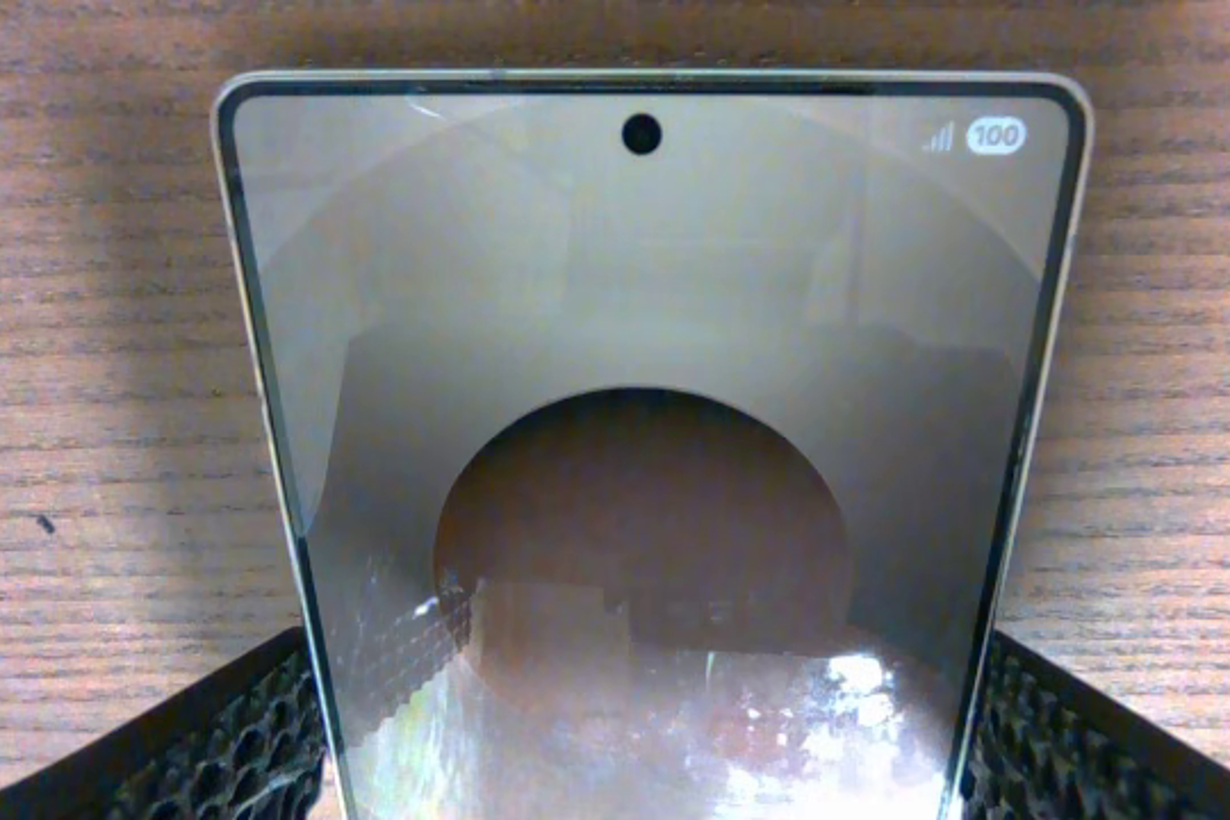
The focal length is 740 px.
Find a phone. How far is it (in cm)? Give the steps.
Location: (652, 299)
Endpoints: (272, 444), (1030, 444)
Span in pixels = 1030 - 272 = 758 px
Real span: about 8.3 cm
Depth = focal length * real span / span in pixels = 740 * 8.3 / 758 = 8.1 cm
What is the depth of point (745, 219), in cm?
7.1
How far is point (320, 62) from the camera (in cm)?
7.1
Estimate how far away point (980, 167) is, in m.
0.070
